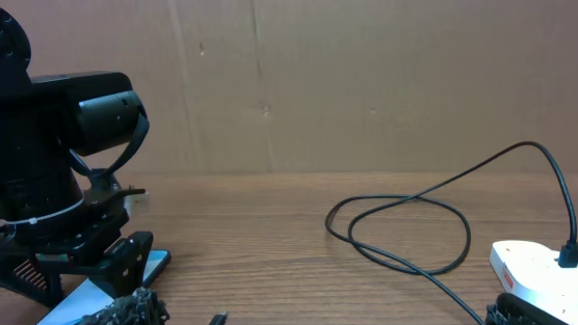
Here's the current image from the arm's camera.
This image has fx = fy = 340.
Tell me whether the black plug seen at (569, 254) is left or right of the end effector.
right
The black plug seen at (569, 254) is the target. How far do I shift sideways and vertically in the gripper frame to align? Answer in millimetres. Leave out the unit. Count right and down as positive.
205, 103
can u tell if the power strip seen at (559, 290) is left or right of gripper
right
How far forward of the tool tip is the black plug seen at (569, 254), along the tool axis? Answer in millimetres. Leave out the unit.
167
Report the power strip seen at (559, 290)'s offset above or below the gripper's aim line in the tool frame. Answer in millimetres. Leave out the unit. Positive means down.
116
